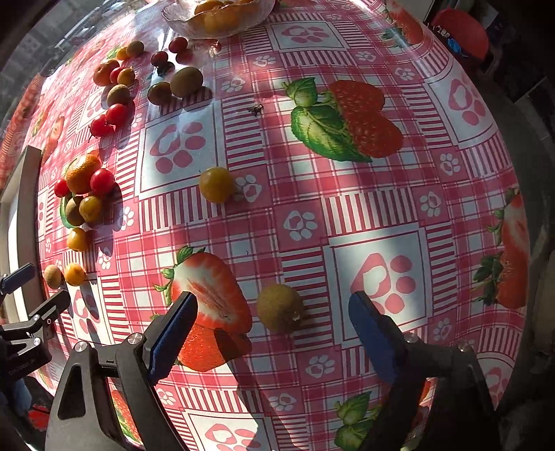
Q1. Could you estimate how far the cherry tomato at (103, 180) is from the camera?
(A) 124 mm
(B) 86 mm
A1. A

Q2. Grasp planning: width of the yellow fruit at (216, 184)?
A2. 20 mm

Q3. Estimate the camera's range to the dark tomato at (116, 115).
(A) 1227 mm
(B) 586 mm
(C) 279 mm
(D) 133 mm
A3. D

